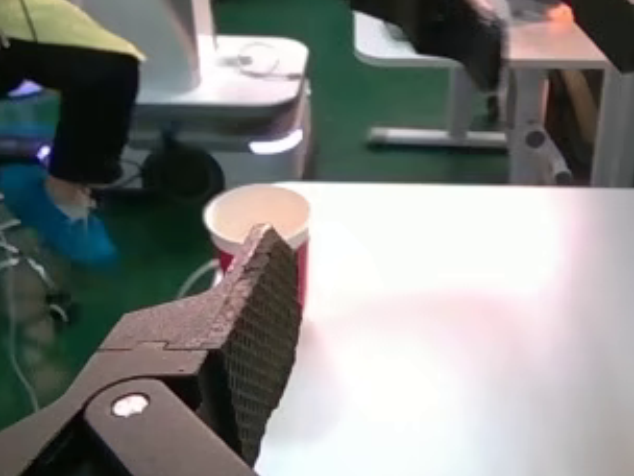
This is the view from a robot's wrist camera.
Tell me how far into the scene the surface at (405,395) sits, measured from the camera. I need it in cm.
That's 71.8 centimeters.
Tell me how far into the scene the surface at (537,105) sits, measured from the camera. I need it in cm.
That's 148.8 centimeters.
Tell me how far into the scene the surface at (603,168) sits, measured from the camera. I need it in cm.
That's 114.6 centimeters.
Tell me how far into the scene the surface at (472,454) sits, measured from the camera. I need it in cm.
That's 66.2 centimeters.
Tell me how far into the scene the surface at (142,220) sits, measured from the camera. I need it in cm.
That's 231.9 centimeters.
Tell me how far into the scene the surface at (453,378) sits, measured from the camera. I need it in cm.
That's 72.5 centimeters.
